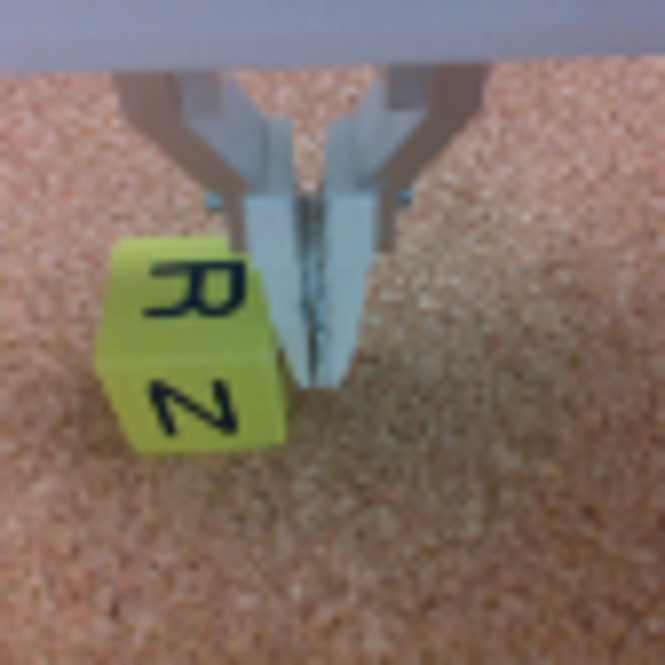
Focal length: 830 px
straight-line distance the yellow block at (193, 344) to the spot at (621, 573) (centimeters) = 9.8
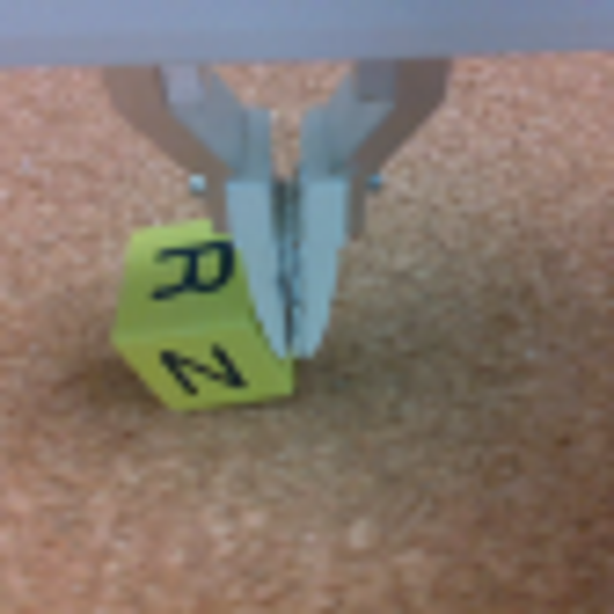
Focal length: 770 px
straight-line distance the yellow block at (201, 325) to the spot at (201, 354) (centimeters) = 0.8
